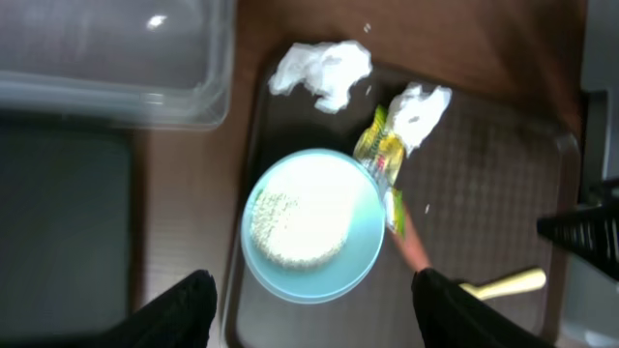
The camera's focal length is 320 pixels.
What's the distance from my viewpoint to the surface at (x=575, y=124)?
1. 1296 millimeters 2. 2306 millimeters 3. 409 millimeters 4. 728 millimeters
3
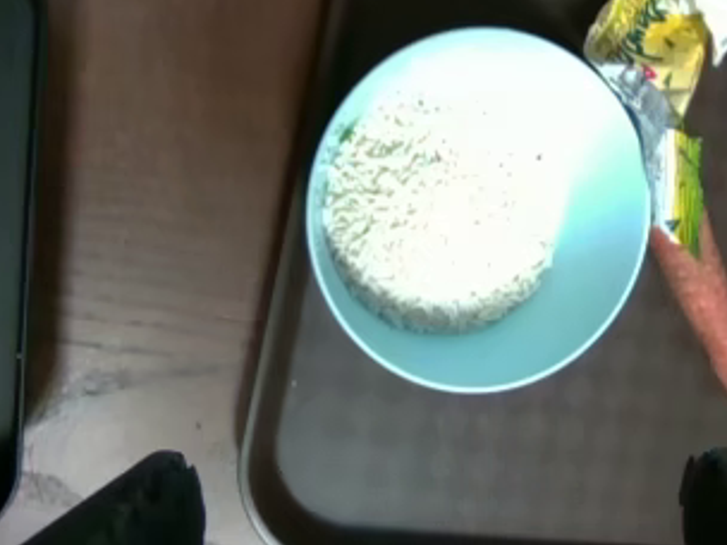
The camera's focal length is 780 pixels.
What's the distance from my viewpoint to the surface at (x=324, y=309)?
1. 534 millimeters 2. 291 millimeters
2
